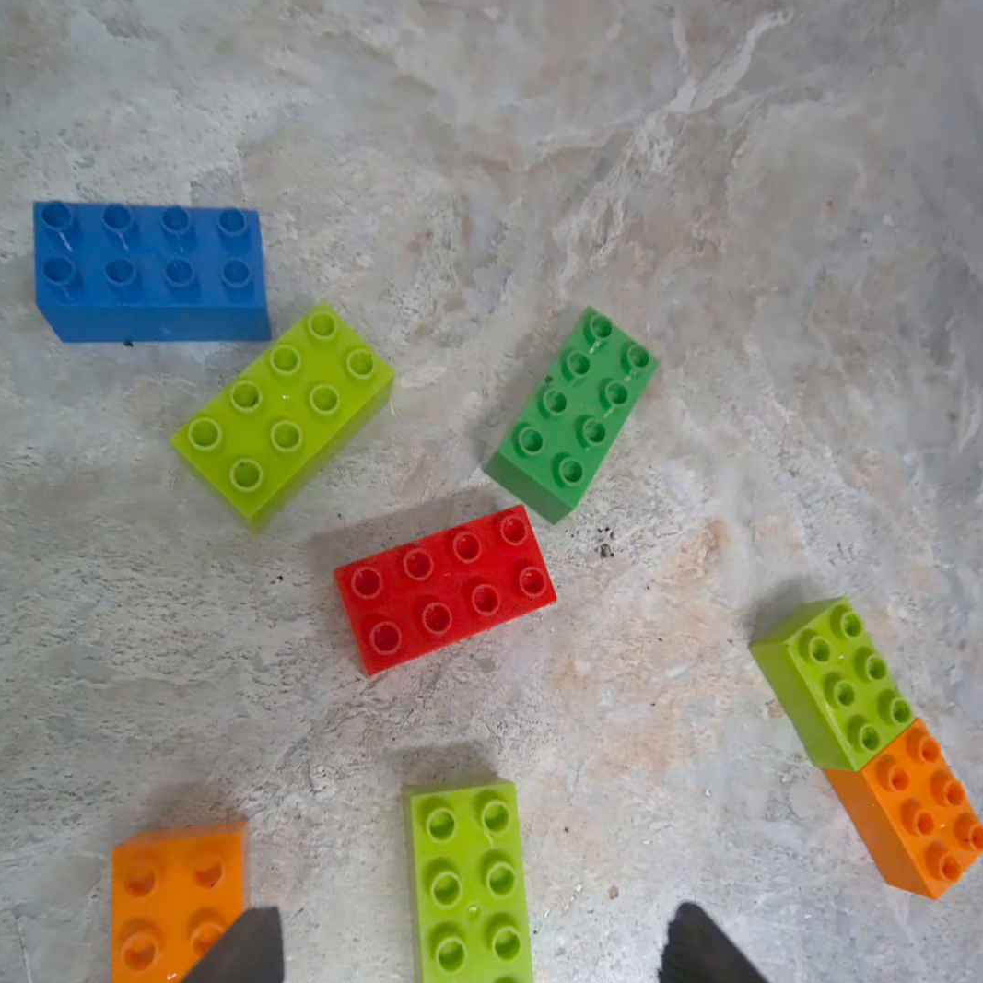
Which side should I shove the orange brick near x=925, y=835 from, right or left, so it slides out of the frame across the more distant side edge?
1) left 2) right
2
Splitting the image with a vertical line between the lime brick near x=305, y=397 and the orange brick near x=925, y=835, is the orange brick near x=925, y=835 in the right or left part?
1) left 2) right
2
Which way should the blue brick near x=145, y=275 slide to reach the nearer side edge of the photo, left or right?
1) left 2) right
1
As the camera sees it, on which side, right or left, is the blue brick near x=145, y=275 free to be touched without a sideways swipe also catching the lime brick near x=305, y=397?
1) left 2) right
1
